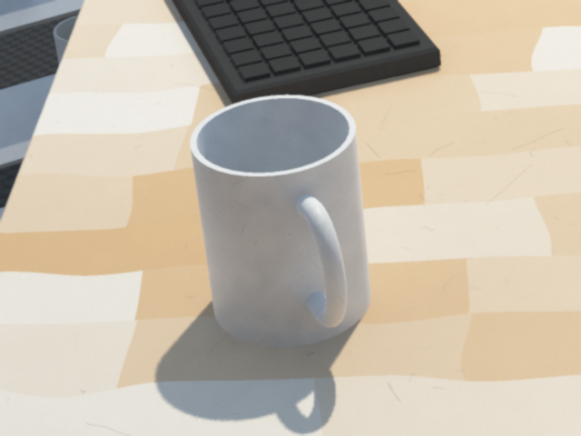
Can you tell how far the mug at x=282, y=219 is from the camera? Use inches. A rough figure will do. Answer in a sentence.
Answer: From the lens, the mug at x=282, y=219 is about 35 in away.
Estimate the distance that separates the spot at pixel x=134, y=220 and the mug at x=282, y=219. Use inches. A rough figure will do. Answer in a sentence.
Answer: Measured point to point, the spot at pixel x=134, y=220 and the mug at x=282, y=219 are 7 in apart.
Say the depth of the spot at pixel x=226, y=254. Use inches. A rough figure will do. Answer in a sentence.
Answer: The distance from the camera to the spot at pixel x=226, y=254 is 36 in.
The spot at pixel x=185, y=183 is how far from the camera? Use inches. A rough figure will do. Answer in a sentence.
Answer: The camera is separated from the spot at pixel x=185, y=183 by 42 in.
Pick the farther one: the spot at pixel x=134, y=220 or the spot at pixel x=557, y=427. Answer in a sentence.
Answer: Between the spot at pixel x=134, y=220 and the spot at pixel x=557, y=427, the one lying at greater depth is the spot at pixel x=134, y=220.
The spot at pixel x=489, y=55 vs the spot at pixel x=308, y=289: is the first one farther from the camera?
Answer: yep
